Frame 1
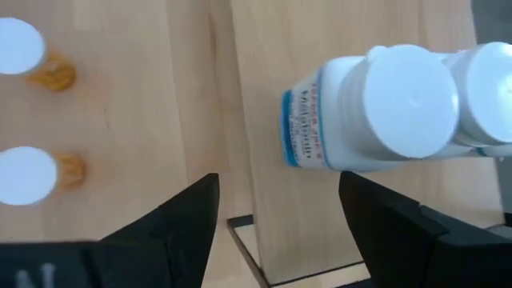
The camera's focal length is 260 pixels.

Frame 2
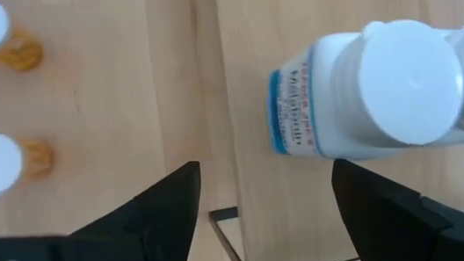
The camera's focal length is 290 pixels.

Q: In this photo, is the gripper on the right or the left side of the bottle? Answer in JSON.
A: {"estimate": "left"}
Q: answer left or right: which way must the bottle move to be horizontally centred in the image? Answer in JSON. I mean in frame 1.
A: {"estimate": "left"}
